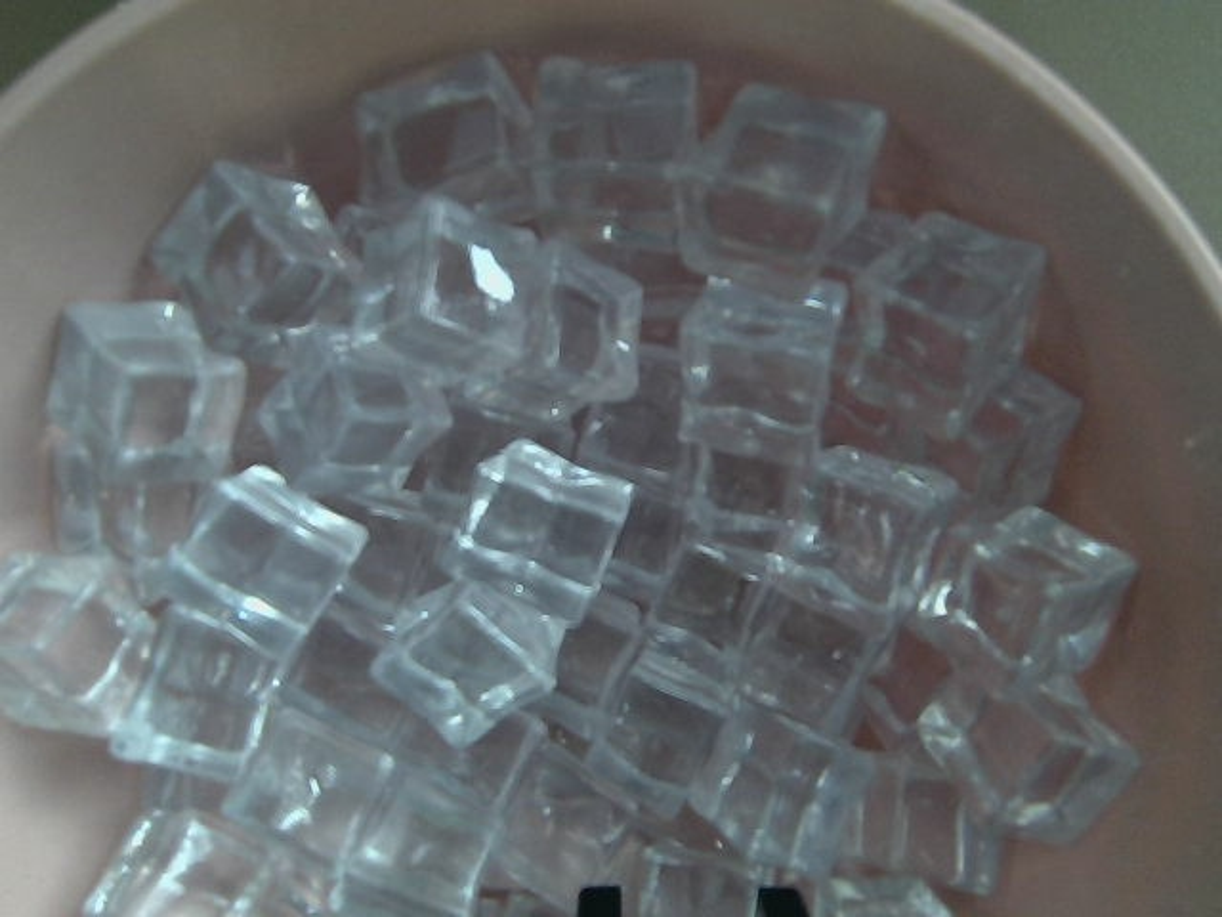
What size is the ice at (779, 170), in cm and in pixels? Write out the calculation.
Actual size ≈ 2.7 cm
Opposite edges: (752, 285), (798, 95)
Size in the image = √((798 − 752)² + (285 − 95)²) = 195 px
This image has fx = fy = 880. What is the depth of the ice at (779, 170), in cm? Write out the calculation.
Distance = focal length × actual size / size in the image = 880 × 2.7 / 195 = 12.2 cm
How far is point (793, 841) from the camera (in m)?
0.158
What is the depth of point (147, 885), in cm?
14.4
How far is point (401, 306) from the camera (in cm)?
13.0
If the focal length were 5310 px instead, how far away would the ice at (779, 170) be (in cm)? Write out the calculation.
Distance = focal length × actual size / size in the image = 5310 × 2.7 / 195 = 73.5 cm
